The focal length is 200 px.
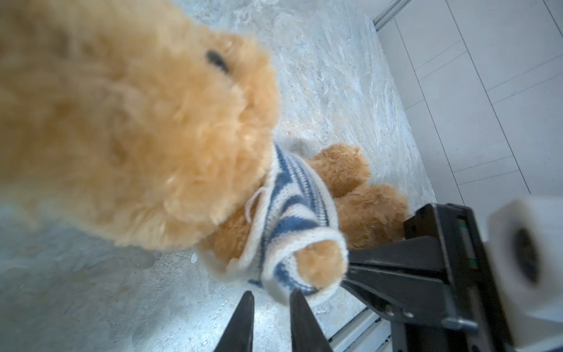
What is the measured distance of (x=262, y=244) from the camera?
10.0cm

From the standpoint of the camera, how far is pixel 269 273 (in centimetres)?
9.5

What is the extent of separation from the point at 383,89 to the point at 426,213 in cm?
55.8

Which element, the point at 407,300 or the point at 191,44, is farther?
the point at 407,300

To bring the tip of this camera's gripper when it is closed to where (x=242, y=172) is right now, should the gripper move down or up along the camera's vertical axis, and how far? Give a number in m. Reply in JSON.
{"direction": "up", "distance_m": 0.057}

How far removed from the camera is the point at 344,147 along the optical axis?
0.776 ft

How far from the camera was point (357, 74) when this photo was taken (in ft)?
1.60

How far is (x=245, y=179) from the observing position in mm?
92

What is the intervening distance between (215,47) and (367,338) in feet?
1.16

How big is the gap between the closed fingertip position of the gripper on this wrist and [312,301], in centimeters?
2.7

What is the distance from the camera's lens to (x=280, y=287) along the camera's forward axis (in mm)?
99

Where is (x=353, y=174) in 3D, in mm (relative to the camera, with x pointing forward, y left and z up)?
(222, -92, 14)

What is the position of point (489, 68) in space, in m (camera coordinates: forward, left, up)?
(0.526, -0.583, 0.298)

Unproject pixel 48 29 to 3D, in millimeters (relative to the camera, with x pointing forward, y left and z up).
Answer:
(48, 55, 37)

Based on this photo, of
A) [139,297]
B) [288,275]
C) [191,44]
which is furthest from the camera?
[139,297]

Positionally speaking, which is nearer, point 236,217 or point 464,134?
point 236,217

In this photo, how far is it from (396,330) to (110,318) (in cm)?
20.7

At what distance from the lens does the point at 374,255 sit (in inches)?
4.95

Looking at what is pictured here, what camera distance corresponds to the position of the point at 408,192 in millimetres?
480

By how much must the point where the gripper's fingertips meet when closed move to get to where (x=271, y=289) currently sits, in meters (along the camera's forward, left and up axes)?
(0.007, -0.001, 0.002)

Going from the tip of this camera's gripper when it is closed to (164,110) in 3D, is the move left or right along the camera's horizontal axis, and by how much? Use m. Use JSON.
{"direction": "left", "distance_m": 0.031}

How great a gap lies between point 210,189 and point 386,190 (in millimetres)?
175

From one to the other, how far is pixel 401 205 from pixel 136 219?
203 mm

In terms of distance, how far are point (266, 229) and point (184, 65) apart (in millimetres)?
73

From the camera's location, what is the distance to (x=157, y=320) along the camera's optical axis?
0.15 meters

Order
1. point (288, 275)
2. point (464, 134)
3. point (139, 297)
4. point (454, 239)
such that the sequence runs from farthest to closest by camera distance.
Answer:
point (464, 134) > point (139, 297) > point (454, 239) > point (288, 275)

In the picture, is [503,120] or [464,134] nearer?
[503,120]
